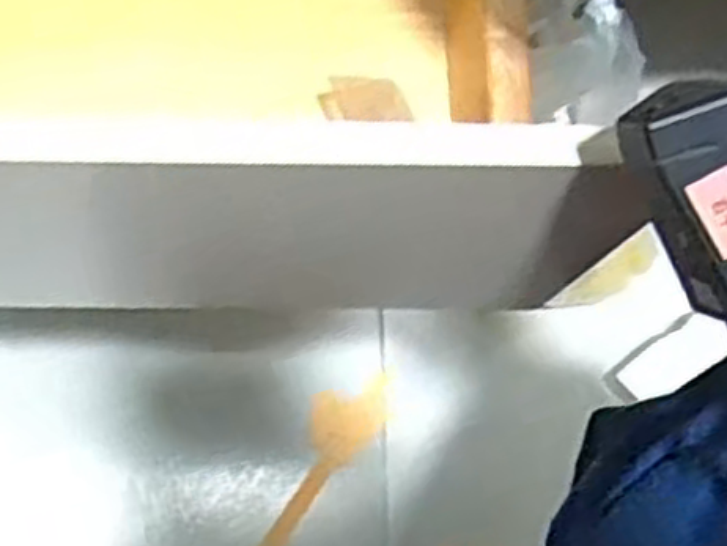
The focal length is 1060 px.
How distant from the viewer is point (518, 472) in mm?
848

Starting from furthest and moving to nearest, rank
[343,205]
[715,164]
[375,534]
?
1. [375,534]
2. [343,205]
3. [715,164]

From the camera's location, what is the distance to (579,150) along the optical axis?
34.4 centimetres

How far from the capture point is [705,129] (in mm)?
298

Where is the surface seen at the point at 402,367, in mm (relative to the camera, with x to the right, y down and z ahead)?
(30, 77, 862)

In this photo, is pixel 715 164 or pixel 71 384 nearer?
pixel 715 164

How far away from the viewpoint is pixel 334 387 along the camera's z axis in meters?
0.856

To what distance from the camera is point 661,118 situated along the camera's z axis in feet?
0.975

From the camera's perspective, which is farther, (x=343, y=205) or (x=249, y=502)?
(x=249, y=502)

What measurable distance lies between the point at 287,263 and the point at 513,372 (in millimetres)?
242

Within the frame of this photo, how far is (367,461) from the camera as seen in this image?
844 mm

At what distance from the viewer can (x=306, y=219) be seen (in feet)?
2.324

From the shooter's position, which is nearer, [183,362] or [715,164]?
[715,164]

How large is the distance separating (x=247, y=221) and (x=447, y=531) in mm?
294

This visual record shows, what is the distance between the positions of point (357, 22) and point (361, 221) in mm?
180

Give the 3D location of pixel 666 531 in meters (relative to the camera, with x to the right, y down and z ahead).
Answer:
(0.109, 0.094, 0.394)

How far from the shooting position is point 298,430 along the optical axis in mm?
851

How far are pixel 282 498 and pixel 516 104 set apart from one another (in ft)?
1.555

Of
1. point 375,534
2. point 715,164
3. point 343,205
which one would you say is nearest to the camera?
point 715,164

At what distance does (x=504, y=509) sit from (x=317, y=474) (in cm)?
14.9

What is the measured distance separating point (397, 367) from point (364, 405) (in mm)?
41

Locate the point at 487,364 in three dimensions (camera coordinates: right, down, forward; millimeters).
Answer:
(99, 75, 869)

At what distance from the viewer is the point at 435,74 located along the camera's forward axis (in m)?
0.531
